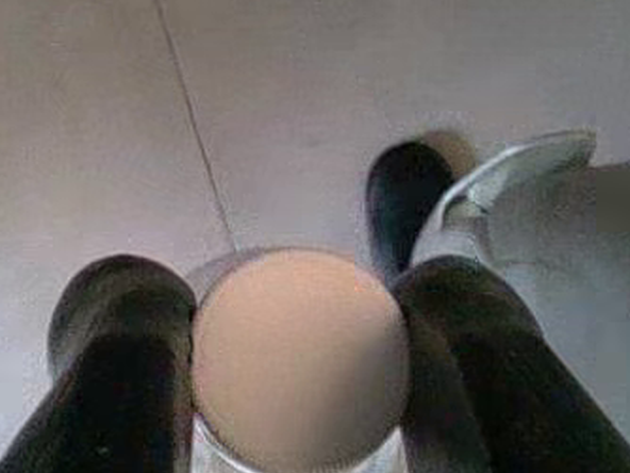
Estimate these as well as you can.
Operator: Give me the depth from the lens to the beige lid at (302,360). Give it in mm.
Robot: approximately 90 mm
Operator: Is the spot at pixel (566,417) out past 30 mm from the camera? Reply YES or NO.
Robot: YES
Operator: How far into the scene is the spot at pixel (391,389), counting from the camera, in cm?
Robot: approximately 9.1 cm
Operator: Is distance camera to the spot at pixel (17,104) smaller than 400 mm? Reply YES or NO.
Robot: NO
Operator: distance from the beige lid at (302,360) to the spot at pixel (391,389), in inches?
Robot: approximately 0.4 in
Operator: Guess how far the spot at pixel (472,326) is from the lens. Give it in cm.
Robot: approximately 8.3 cm
